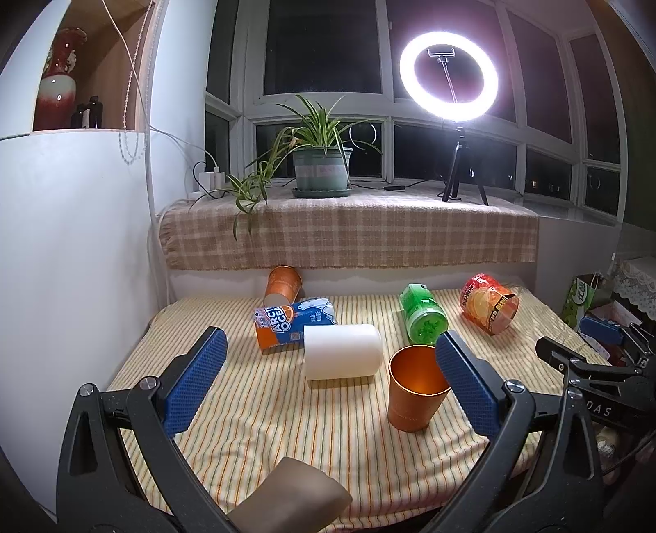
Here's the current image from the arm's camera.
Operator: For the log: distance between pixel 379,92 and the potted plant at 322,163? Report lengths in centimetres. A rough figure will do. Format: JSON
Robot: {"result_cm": 81}
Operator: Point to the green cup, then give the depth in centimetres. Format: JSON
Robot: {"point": [422, 320], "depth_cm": 35}
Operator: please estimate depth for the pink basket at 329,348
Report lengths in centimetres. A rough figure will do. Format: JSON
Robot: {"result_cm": null}
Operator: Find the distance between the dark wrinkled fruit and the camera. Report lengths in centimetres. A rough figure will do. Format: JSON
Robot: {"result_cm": null}
